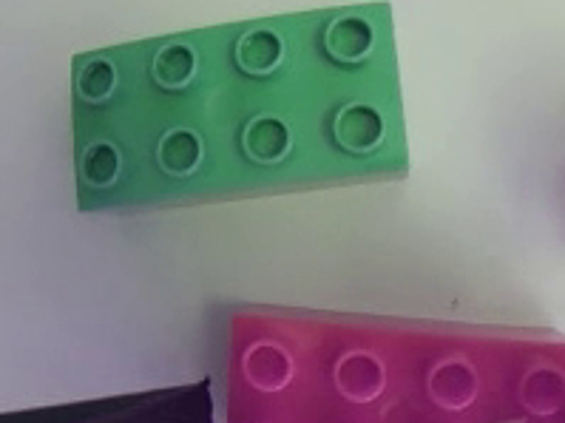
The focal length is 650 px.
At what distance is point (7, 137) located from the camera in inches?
5.74

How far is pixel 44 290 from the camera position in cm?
14.2

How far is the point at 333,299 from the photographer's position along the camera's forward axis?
0.130 metres

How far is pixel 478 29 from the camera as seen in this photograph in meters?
0.127

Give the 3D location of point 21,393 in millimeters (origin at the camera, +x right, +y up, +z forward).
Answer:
(-64, -42, 143)

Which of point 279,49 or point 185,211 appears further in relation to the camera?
point 185,211

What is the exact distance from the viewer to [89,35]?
0.469 feet

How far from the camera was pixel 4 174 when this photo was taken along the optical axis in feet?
0.478

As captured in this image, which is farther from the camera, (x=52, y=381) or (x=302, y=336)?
(x=52, y=381)

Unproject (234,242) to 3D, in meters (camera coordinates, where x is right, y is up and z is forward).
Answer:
(-0.010, -0.006, 0.135)

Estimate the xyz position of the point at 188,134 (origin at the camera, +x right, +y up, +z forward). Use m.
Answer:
(-0.017, 0.014, 0.116)

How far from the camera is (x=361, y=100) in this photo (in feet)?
0.365

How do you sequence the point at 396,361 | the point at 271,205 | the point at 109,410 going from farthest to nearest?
the point at 271,205 → the point at 396,361 → the point at 109,410

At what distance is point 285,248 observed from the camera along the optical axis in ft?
0.435

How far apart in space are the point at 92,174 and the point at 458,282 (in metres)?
0.075

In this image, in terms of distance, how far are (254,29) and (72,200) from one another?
0.059 metres

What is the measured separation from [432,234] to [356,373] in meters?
0.035

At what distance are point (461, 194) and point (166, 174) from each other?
2.28 inches

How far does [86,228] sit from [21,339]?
0.105ft

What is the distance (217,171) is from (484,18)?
0.064 m

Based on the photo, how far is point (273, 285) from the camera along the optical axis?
0.435 ft

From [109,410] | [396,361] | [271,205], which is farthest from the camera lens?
[271,205]

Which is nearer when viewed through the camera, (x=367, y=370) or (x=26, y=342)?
(x=367, y=370)
